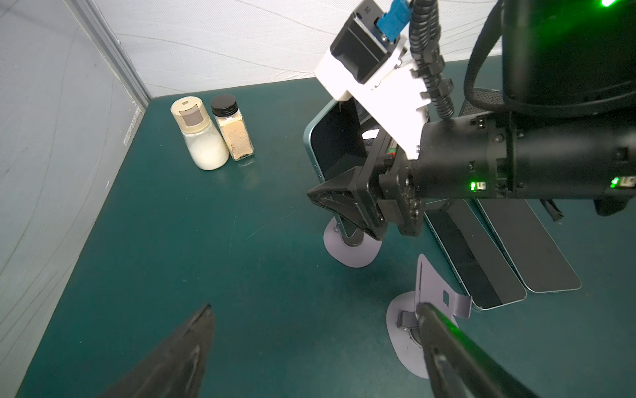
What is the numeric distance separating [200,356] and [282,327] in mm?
212

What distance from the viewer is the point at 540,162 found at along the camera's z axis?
0.401ft

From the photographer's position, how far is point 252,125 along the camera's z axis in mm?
500

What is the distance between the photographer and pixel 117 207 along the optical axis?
387 mm

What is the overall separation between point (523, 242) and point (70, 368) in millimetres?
597

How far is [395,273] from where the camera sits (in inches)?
11.93

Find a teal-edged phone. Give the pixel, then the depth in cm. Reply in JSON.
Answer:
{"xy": [339, 137], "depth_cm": 21.1}

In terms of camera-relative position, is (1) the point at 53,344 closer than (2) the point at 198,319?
No

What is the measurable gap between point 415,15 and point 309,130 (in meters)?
0.098

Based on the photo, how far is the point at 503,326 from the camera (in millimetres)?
263

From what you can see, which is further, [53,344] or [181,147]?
[181,147]

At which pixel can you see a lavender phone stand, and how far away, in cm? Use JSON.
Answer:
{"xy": [351, 249], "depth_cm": 32.3}

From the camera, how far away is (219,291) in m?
0.300

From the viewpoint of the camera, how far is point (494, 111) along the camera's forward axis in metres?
0.144

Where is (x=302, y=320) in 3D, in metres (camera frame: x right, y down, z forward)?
(-0.014, 0.150, 0.275)

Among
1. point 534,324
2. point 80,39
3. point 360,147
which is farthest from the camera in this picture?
point 80,39

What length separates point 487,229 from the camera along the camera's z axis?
1.106ft

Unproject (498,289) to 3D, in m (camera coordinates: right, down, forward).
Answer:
(0.234, 0.117, 0.282)

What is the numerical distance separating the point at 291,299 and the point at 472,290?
9.10 inches
